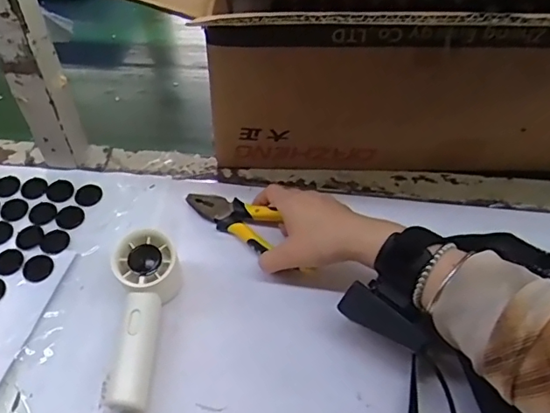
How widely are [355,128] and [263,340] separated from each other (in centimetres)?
32.3

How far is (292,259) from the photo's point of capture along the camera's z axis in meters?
0.47

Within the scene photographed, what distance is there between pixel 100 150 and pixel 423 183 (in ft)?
1.19

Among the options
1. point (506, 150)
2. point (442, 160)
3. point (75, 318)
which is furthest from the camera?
point (506, 150)

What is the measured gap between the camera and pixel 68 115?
53.8 cm

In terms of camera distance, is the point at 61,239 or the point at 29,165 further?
the point at 29,165

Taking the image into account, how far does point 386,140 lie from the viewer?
67.1 centimetres

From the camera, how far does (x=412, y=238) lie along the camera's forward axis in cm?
40.1

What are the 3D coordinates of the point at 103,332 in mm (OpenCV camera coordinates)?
(-153, 112, 454)

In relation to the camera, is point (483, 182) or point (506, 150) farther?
point (506, 150)

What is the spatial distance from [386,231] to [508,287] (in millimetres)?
99

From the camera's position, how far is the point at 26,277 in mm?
488

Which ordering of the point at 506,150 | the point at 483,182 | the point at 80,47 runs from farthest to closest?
the point at 80,47, the point at 506,150, the point at 483,182

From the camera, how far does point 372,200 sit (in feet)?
1.84

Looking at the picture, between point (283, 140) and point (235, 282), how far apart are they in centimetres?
15.7

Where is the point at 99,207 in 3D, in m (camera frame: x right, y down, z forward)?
(-0.189, 0.001, 0.546)

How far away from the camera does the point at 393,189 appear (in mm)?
567

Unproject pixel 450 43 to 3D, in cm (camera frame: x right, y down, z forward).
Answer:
(14.9, -14.0, 46.9)

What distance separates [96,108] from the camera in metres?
0.67

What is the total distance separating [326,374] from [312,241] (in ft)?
0.37

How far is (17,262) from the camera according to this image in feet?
1.63

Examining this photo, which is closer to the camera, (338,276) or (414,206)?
(338,276)

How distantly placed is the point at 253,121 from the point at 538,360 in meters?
0.32
